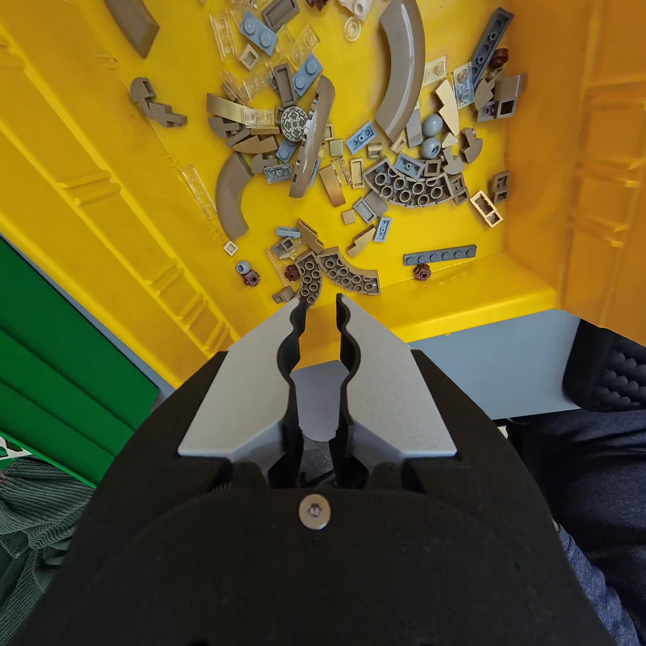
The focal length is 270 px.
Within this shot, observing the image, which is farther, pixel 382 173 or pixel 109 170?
pixel 382 173

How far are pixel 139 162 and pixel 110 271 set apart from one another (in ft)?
0.22

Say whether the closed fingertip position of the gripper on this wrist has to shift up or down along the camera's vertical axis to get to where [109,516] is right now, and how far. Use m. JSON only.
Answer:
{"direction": "down", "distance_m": 0.052}

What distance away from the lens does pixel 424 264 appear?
19.2cm

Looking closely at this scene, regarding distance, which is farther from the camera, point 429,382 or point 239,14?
point 239,14

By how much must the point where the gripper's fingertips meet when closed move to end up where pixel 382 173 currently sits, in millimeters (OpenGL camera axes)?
(34, 71, -1)

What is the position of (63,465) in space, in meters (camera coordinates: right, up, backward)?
(-0.183, -0.100, -0.191)

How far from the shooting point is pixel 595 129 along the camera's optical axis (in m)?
0.10

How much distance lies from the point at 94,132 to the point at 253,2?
3.60 inches

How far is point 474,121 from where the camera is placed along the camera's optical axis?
5.71 inches

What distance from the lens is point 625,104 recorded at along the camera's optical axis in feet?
0.29

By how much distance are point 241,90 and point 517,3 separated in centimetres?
12.8

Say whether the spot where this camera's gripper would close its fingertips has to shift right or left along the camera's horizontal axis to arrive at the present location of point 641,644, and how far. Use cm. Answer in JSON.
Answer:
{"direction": "right", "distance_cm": 26.7}

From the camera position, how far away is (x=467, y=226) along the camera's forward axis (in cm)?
17.9

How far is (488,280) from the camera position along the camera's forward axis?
175 mm

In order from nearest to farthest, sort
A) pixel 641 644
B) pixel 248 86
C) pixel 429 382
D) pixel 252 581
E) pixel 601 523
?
pixel 252 581, pixel 429 382, pixel 248 86, pixel 641 644, pixel 601 523

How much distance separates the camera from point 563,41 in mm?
102

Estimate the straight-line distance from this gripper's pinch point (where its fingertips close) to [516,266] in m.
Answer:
0.13

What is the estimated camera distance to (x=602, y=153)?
0.10 m

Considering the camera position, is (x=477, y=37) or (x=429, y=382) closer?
(x=429, y=382)

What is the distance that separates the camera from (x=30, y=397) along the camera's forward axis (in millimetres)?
185

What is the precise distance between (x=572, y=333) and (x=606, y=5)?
219 mm

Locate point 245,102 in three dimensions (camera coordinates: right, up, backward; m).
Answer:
(-0.041, 0.117, -0.144)

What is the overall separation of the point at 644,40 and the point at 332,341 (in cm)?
17.0

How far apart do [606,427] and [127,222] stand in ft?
1.68

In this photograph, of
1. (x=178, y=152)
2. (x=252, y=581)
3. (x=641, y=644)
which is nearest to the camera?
(x=252, y=581)

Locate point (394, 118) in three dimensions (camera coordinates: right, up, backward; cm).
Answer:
(3.6, 10.2, -13.6)
